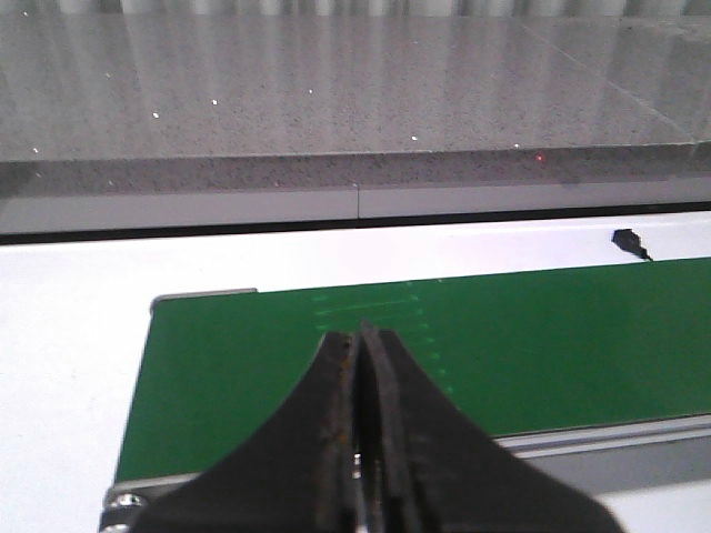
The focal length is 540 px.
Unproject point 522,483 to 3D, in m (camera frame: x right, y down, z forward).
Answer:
(0.019, 0.028, 0.064)

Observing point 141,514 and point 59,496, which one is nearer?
point 141,514

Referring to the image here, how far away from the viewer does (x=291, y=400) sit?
88mm

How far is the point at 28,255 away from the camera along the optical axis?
0.577 metres

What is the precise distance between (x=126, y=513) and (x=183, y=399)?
7.4 cm

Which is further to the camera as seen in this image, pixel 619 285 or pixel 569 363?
pixel 619 285

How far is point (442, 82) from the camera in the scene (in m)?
0.765

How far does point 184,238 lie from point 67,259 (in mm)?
119

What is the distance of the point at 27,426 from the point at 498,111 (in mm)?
581

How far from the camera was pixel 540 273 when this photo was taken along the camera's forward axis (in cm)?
44.9

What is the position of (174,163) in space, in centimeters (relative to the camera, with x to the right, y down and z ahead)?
(-18.6, -8.0, 56.1)

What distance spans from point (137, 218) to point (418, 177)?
31.2 centimetres

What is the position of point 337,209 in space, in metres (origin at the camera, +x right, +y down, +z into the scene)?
(-0.022, -0.037, 0.620)

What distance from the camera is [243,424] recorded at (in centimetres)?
32.7

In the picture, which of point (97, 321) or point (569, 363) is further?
point (97, 321)

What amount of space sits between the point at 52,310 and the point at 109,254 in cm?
8.9

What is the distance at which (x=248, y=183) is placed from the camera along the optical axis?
0.580 m

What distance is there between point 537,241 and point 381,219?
0.176m

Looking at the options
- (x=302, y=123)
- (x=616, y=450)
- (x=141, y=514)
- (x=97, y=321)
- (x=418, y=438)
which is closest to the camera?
(x=141, y=514)

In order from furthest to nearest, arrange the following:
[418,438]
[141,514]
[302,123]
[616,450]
[302,123], [616,450], [418,438], [141,514]

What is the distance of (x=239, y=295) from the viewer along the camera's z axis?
1.387 feet

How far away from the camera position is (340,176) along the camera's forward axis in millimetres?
584

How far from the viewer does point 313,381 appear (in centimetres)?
9.5
